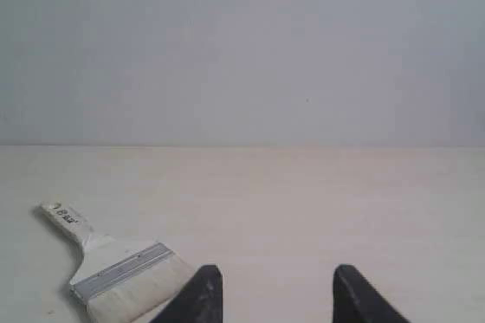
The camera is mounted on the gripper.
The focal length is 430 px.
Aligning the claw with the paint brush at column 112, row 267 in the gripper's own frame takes 15.7 cm to the left and 15.7 cm down.
